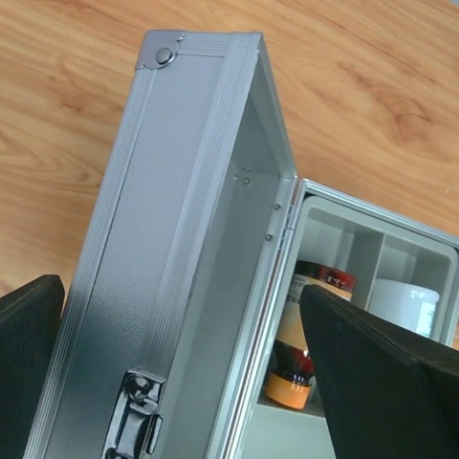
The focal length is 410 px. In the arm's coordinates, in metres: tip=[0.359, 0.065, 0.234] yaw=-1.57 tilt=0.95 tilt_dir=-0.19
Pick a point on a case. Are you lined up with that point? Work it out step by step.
Case: pixel (163, 262)
Going straight down, the gripper lands at: (179, 285)
Offset right in the image ≈ -0.009 m
Offset up in the image ≈ 0.009 m
Image right, in the arm's axes = (cos(yaw), sin(yaw)) = (cos(-1.57), sin(-1.57)) = (0.001, -1.000)
Image up, in the arm's axes = (-sin(yaw), cos(yaw)) = (1.000, 0.001)
Move = offset right × image right + offset up × image up = -0.009 × (0.001, -1.000) + 0.009 × (1.000, 0.001) = (0.009, 0.009) m
Target = tip + move = (0.359, 0.065) + (0.009, 0.009) = (0.368, 0.074) m
Distance to move = √(0.009² + 0.009²) = 0.013 m
Lined up (within 0.02 m)? 0.013 < 0.02, so yes
